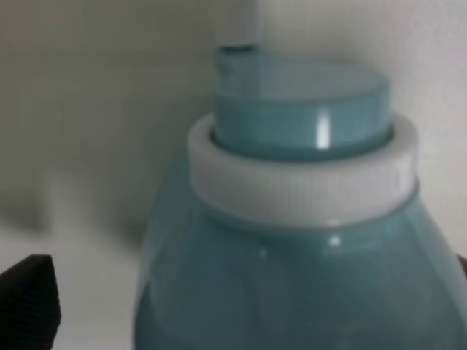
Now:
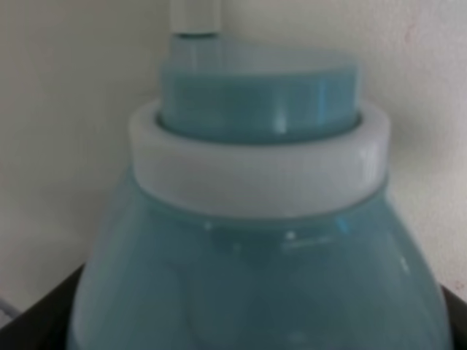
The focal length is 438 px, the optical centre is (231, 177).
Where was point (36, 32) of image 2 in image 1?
out of view
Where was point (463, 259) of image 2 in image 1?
out of view
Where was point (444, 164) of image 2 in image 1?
out of view
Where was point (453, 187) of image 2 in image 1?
out of view
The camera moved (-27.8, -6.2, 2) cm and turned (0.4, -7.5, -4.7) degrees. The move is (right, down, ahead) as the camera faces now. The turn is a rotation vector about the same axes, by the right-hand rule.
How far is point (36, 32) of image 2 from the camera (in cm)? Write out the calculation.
Match in image 1: out of view, so can't triangulate
Estimated depth ≈ 13.1 cm
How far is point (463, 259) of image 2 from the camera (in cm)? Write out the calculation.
Match in image 1: out of view, so can't triangulate
Estimated depth ≈ 13.4 cm
